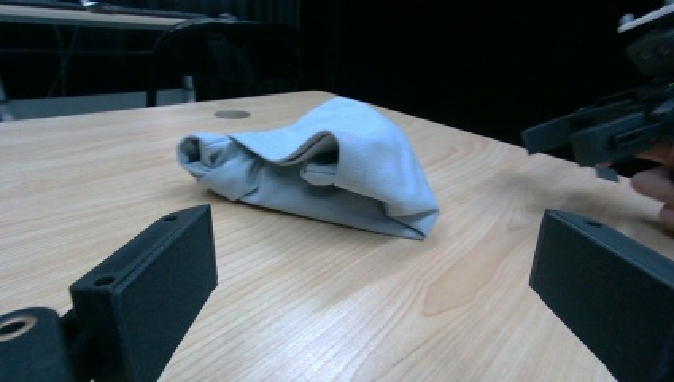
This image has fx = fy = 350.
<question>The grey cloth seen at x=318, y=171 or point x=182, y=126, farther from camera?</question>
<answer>Point x=182, y=126.</answer>
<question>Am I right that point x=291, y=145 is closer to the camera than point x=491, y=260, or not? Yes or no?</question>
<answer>No.</answer>
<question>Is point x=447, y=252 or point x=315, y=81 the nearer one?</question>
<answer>Point x=447, y=252.</answer>
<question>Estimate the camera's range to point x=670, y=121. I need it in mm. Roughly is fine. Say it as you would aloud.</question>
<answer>Two hundred three millimetres.</answer>
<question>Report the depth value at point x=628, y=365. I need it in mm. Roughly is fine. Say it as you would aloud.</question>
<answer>Sixty-six millimetres.</answer>
